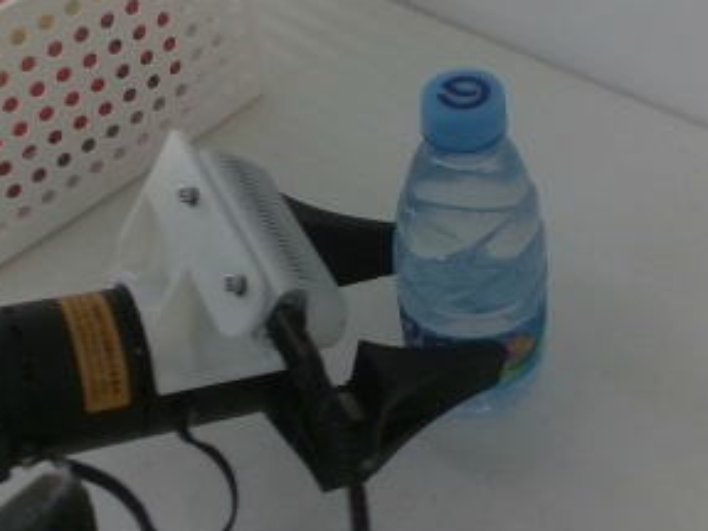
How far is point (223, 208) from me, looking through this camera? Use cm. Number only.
34.7
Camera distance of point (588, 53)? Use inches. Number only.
25.6
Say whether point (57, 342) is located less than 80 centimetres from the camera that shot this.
Yep
